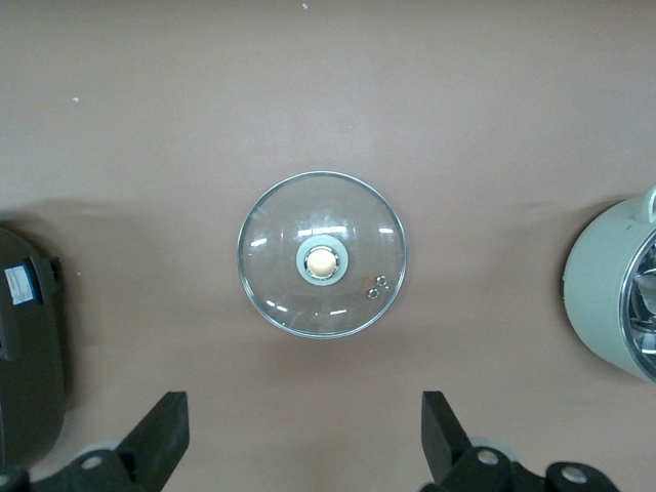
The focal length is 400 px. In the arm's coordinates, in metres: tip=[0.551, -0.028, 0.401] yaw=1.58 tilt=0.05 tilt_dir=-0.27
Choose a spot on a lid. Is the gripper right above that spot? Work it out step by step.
Lid: at (322, 251)
Going straight down, the gripper lands at: (327, 261)
Offset right in the picture ≈ -0.006 m
Offset up in the picture ≈ 0.013 m
Picture right, in the arm's axes = (cos(yaw), sin(yaw)) = (cos(1.58), sin(1.58)) = (-0.009, 1.000)
Picture up, in the arm's axes = (-sin(yaw), cos(yaw)) = (-1.000, -0.009)
Move = offset right × picture right + offset up × picture up = -0.006 × (-0.009, 1.000) + 0.013 × (-1.000, -0.009) = (-0.013, -0.006) m
Target = tip + move = (0.551, -0.028) + (-0.013, -0.006) = (0.538, -0.034) m
Length of the move = √((-0.013)² + (-0.006)²) = 0.014 m
Lined up (within 0.02 m)? 0.014 < 0.02, so yes
